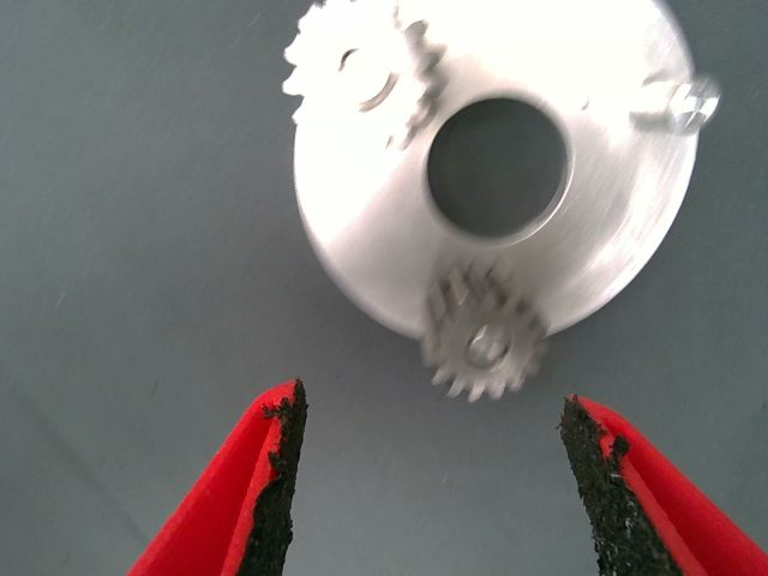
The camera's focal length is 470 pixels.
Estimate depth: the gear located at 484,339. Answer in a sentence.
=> Measured from the camera, the gear located at 484,339 is 0.151 metres away.
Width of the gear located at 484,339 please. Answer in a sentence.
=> The true width of the gear located at 484,339 is 0.040 metres.
